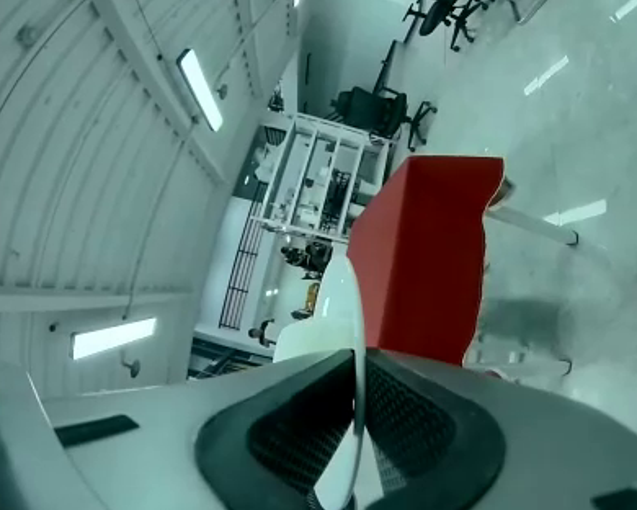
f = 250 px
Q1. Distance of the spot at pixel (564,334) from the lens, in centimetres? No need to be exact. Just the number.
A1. 71

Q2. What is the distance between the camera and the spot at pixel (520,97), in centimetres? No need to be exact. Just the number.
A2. 117

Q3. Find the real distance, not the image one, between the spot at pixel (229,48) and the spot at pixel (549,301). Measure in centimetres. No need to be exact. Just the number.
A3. 376

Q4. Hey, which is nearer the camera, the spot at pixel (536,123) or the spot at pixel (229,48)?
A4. spot at pixel (536,123)

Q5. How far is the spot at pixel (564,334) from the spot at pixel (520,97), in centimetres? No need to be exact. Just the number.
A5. 160

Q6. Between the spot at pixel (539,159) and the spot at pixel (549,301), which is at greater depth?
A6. spot at pixel (539,159)

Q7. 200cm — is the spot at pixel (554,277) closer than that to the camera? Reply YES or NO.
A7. YES

